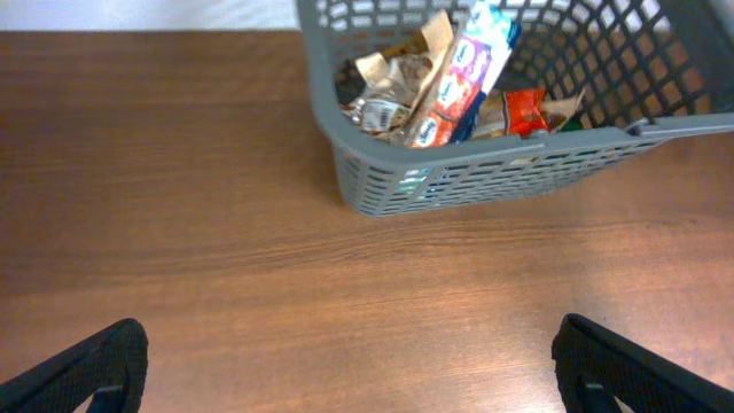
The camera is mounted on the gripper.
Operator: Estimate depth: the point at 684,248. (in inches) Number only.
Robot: 23.7
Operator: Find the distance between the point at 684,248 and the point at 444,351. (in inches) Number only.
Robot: 17.5
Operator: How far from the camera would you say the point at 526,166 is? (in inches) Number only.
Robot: 15.2
